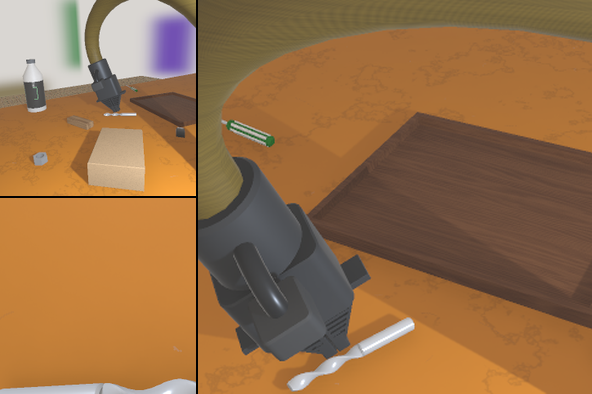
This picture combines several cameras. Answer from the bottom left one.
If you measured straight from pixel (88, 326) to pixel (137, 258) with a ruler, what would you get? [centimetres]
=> Estimated: 3.2 centimetres.
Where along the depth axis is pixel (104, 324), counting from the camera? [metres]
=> Roughly 0.120 metres from the viewpoint.
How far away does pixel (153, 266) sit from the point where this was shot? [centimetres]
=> Around 10.7 centimetres.
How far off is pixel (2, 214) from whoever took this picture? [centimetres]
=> The depth is 13.3 centimetres.
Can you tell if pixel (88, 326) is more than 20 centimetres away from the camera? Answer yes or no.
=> no
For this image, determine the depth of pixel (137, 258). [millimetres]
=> Pixel (137, 258) sits about 110 millimetres away.
